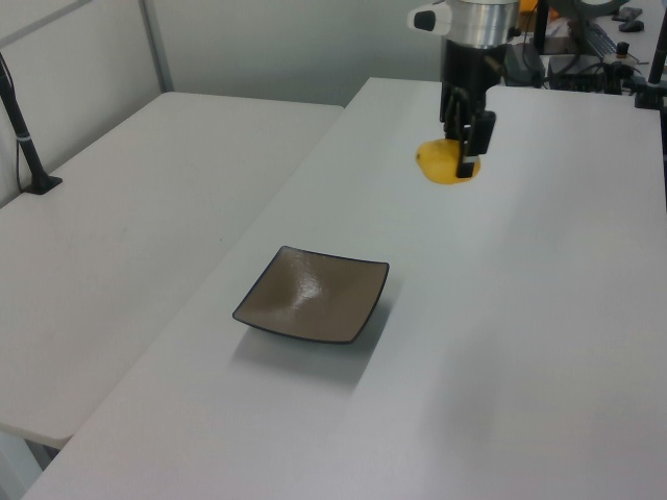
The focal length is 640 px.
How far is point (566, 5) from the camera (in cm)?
66.3
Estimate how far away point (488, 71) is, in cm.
78.4
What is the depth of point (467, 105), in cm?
81.3
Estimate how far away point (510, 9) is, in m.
0.74
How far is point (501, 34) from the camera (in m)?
0.76
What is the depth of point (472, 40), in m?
0.76
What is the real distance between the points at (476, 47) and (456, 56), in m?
0.03
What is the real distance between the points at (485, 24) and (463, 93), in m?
0.10
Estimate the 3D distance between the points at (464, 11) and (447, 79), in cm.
8.9
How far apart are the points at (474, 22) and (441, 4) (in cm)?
5.5
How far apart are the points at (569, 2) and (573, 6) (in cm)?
0.7
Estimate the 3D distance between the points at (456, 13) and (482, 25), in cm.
3.4
